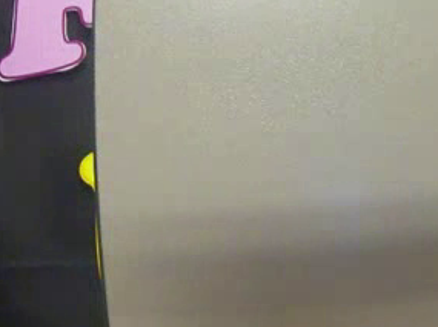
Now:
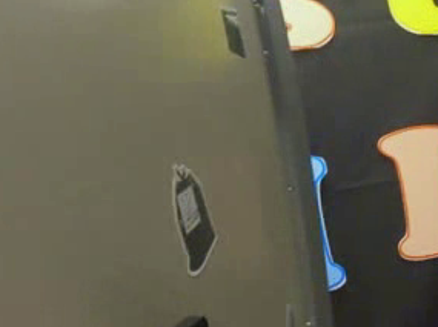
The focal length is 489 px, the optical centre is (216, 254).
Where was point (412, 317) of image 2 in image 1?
out of view
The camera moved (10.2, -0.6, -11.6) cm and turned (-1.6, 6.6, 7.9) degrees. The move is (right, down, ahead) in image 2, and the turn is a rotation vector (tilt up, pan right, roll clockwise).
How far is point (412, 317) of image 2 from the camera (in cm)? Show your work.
In image 1: out of view, so can't triangulate
Depth ≈ 58.6 cm
